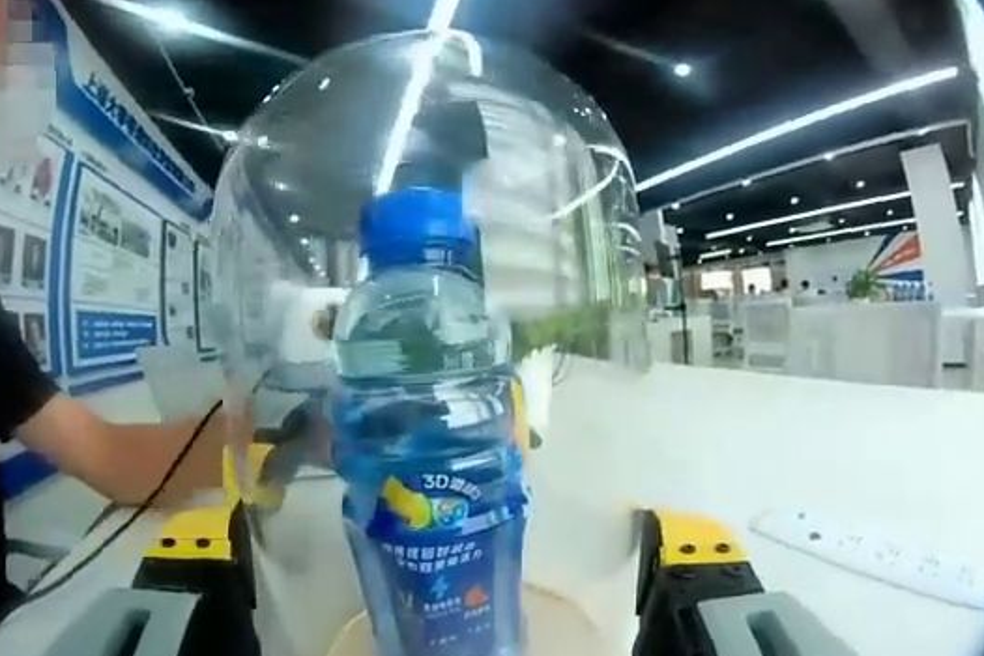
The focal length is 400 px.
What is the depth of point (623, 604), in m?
0.172
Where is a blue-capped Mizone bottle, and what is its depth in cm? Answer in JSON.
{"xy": [405, 376], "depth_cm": 11.1}
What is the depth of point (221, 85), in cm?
234.2
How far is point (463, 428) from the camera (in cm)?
11.1
